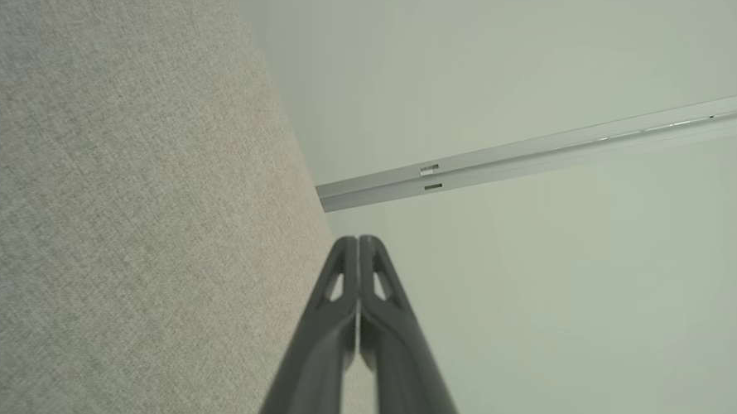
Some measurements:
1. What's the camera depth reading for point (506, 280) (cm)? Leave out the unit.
91.5
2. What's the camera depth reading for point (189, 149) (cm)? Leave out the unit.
23.2
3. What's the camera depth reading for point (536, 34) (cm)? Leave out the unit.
66.5
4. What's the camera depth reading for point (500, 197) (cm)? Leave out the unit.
81.5
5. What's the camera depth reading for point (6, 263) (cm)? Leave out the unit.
12.7
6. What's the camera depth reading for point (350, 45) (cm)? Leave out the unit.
69.3
